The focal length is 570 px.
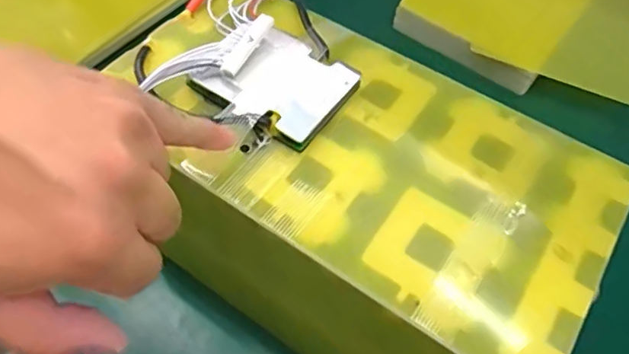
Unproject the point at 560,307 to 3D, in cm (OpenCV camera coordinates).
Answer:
(10.8, 5.7, 25.4)

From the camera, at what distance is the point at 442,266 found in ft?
0.86

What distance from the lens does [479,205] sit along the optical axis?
28.3 cm

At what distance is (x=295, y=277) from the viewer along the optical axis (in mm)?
293

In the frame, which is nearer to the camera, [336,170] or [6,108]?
[6,108]

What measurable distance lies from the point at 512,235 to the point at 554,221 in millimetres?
24

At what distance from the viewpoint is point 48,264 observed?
0.18 meters

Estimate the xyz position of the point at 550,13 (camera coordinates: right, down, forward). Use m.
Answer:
(0.231, -0.160, 0.546)

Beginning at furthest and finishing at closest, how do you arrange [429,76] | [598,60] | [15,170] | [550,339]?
[598,60]
[429,76]
[550,339]
[15,170]

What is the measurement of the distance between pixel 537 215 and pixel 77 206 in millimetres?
210

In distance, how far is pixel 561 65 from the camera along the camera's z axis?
476 millimetres

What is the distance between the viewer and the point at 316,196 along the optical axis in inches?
11.14

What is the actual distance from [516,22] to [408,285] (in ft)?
1.26

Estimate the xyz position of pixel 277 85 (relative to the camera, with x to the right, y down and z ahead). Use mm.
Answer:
(-20, -50, 304)

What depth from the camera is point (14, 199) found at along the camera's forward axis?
0.17 meters

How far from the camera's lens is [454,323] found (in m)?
0.25

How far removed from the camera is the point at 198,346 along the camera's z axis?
1.255ft

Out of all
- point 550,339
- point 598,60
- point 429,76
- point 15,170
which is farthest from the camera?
point 598,60

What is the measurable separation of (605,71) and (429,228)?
0.29 m

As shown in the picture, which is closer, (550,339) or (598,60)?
(550,339)

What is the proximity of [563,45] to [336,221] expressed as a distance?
329 mm

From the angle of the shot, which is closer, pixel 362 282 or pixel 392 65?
pixel 362 282

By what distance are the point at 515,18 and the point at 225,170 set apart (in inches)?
15.25
